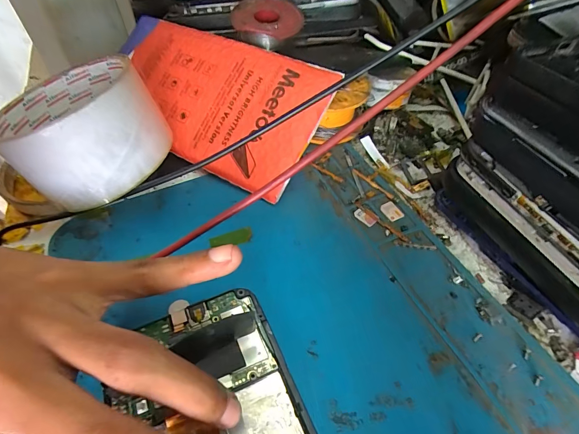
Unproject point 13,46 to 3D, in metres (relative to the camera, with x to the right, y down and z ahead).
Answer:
(-0.909, -0.563, 1.022)

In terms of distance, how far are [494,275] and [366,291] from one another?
2.48 inches

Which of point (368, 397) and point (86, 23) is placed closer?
point (368, 397)

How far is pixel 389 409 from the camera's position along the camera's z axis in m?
0.136

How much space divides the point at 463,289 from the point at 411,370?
0.159 ft

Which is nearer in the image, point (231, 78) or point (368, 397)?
point (368, 397)

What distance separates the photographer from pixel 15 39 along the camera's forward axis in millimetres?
1008

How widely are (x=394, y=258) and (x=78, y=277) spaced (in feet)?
0.475

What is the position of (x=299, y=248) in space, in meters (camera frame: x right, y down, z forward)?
(0.005, 0.017, 0.183)

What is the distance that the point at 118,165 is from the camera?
0.167 m

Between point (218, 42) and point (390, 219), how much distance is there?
0.549ft

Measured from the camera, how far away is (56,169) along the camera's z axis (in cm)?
15.3

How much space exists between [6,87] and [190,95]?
1386 millimetres

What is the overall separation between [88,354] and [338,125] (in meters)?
0.194

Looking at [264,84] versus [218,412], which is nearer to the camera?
[218,412]

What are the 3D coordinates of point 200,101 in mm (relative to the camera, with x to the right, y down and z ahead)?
(-60, -78, 221)

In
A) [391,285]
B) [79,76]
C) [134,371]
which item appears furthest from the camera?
[79,76]

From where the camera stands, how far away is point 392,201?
0.201m

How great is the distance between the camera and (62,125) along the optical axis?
5.61 inches

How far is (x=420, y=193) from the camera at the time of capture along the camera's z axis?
20.8 cm

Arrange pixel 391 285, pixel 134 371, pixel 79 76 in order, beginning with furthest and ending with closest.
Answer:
pixel 79 76 > pixel 391 285 > pixel 134 371

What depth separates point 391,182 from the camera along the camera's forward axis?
0.212 metres

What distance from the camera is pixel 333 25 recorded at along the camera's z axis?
27.4cm
